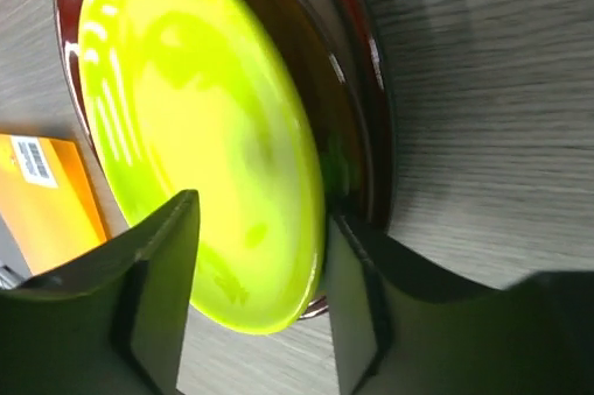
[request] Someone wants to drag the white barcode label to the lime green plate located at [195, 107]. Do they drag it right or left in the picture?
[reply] Right
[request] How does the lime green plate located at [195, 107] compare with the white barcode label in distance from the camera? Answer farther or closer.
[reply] Closer
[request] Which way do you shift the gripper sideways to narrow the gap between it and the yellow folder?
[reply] Left
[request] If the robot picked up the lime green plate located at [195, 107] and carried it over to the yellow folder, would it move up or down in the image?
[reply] Down
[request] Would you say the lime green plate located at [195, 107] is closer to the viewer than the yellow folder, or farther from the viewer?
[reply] Closer
